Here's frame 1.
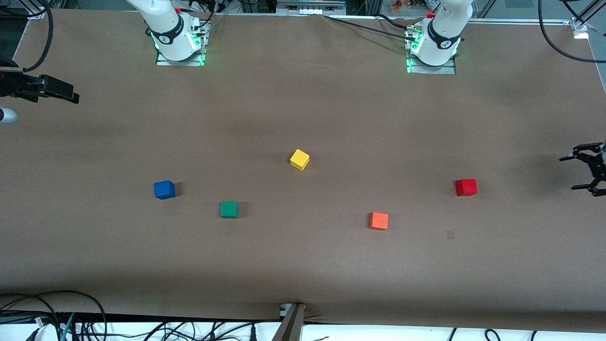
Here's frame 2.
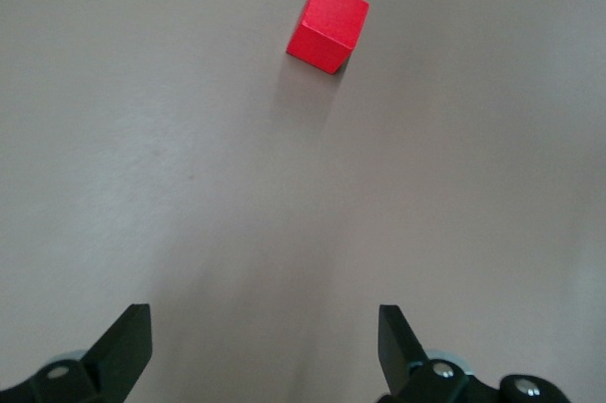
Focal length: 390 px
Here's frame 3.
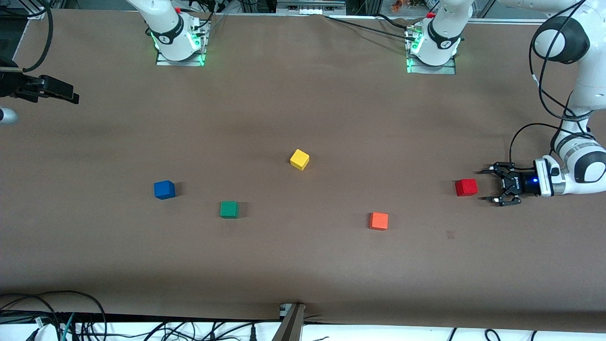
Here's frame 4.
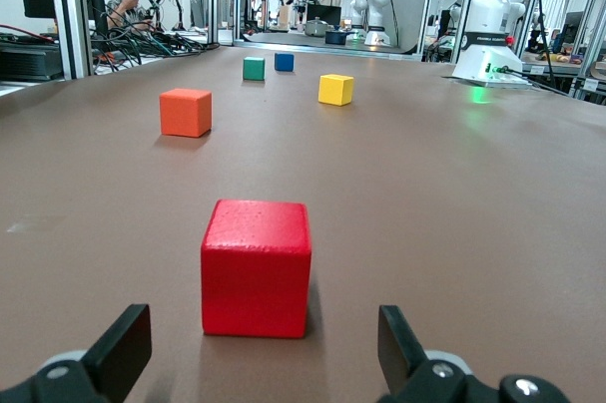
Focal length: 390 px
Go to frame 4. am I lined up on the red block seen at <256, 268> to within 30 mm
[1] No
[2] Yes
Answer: 2
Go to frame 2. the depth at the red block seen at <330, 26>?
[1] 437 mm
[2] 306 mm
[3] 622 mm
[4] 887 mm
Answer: 2
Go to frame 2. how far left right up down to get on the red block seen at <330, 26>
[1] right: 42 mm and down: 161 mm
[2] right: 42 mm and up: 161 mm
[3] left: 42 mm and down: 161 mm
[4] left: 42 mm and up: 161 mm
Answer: 2
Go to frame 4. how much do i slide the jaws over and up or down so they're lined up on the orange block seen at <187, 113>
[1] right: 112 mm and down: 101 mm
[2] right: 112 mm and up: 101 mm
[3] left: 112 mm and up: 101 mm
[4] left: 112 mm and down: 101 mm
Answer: 3
